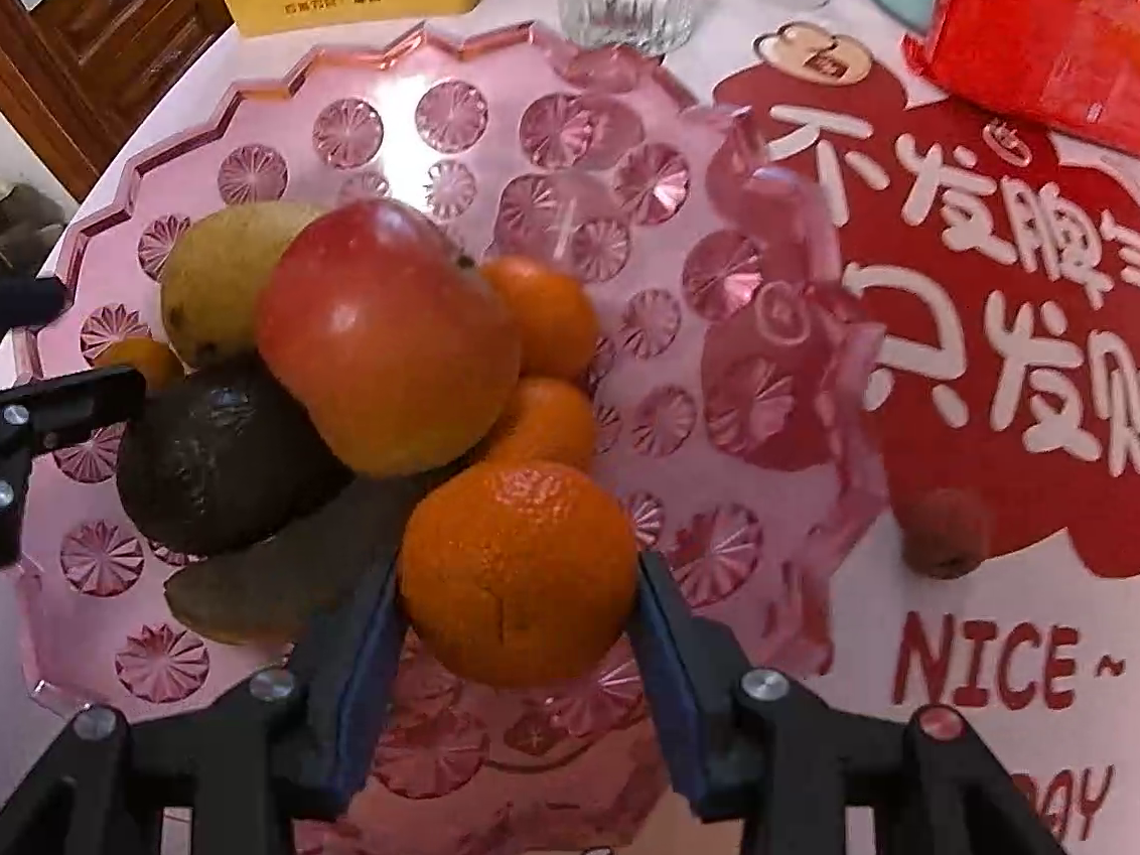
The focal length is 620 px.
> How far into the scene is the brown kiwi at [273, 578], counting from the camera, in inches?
6.1 in
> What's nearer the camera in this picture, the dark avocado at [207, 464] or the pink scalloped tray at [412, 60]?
the dark avocado
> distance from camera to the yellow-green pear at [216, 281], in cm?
16.2 cm
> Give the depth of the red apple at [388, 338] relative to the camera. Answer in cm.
12.6 cm
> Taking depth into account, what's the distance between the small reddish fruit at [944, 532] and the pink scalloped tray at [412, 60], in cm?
25.4 cm
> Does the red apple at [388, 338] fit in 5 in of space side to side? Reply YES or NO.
YES
